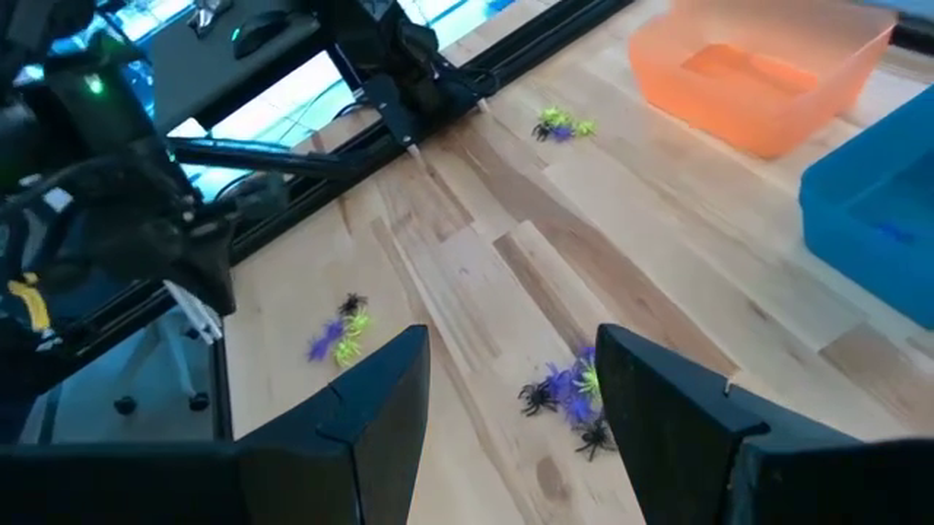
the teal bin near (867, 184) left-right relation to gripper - right
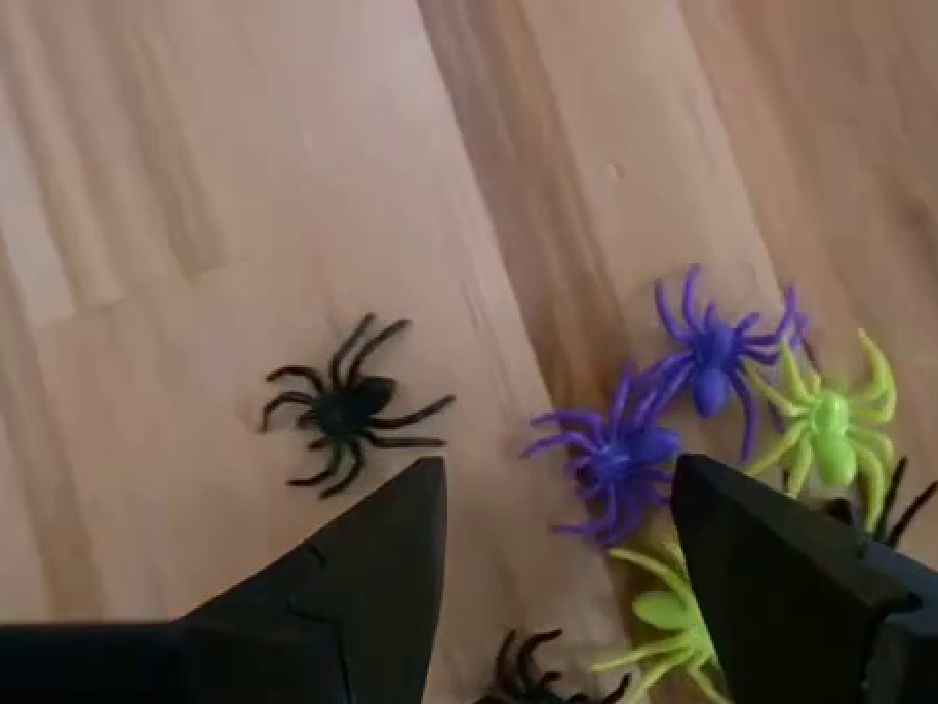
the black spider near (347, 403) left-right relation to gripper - left
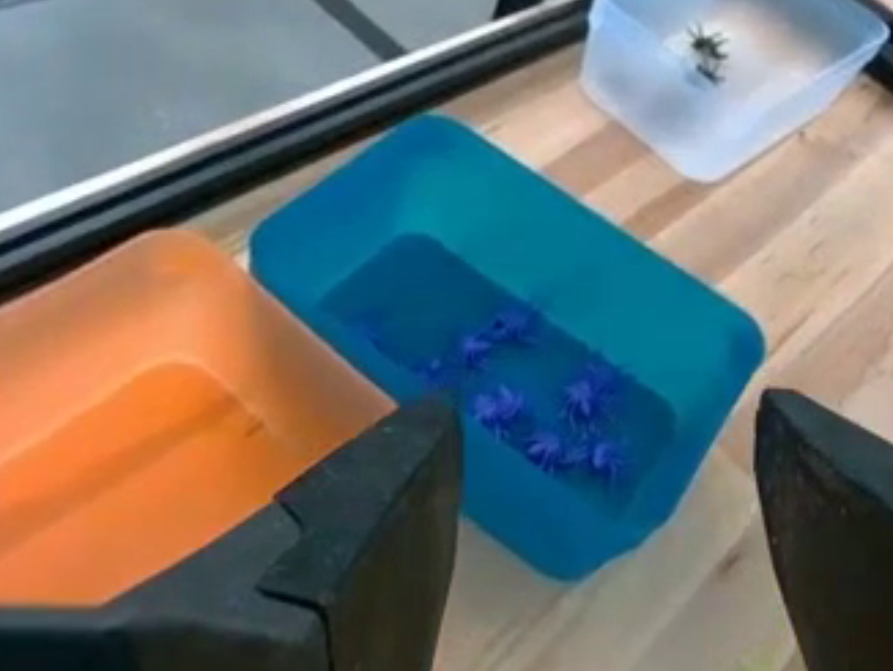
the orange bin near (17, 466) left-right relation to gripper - left
